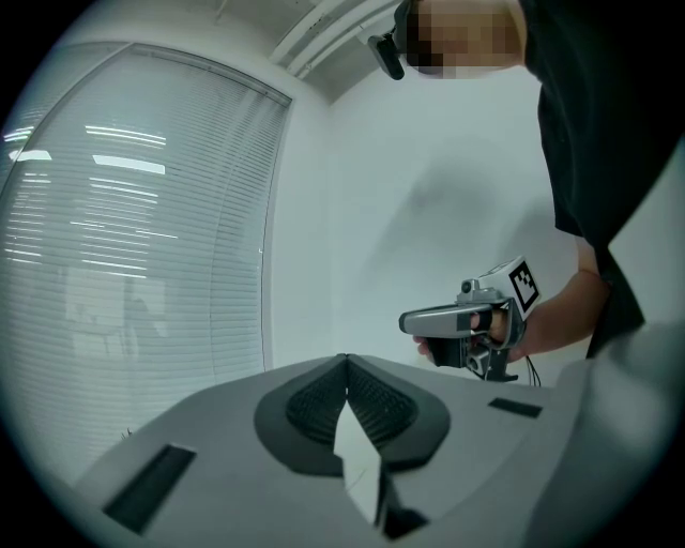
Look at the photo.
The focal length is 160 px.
Prompt: how about pixel (303,213), is it farther than 300 mm from the camera
Reply YES or NO.
Response: YES

Prompt: Tell me whether pixel (486,277) is closer to the camera than pixel (426,158). Reply YES or NO.
Response: YES

Prompt: Of pixel (455,194) and pixel (232,146), which is a longer way from the camera?
Response: Pixel (232,146) is farther.

Prompt: Pixel (401,198) — depth?
Response: The camera is 504 mm from pixel (401,198).

Prompt: How far back from the lens is pixel (361,405)?
Response: 87 mm.

